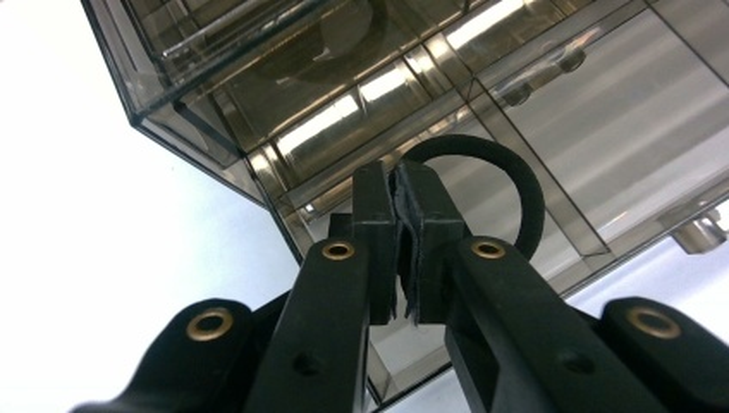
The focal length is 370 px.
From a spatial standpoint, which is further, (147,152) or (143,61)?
(147,152)

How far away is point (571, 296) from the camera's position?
14.6 cm

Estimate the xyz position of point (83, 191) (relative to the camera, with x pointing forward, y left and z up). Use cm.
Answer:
(20.4, 15.5, 0.8)

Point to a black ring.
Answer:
(518, 183)

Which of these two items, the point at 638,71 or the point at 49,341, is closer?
the point at 638,71

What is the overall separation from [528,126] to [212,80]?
0.451 feet

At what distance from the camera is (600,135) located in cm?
15.9

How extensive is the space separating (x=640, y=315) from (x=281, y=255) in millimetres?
142

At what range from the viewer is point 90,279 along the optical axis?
189mm

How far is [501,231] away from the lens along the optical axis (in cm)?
15.7

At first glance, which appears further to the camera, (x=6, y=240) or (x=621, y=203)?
(x=6, y=240)

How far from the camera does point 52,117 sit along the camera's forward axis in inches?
8.74

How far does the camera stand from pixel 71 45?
236mm

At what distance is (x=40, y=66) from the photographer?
0.769ft

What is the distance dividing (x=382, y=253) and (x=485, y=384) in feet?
0.11

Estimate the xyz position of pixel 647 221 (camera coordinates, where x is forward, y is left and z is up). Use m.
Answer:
(0.148, -0.113, -0.006)

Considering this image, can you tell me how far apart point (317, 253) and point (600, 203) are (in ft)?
0.43

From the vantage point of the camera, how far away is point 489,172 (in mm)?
164
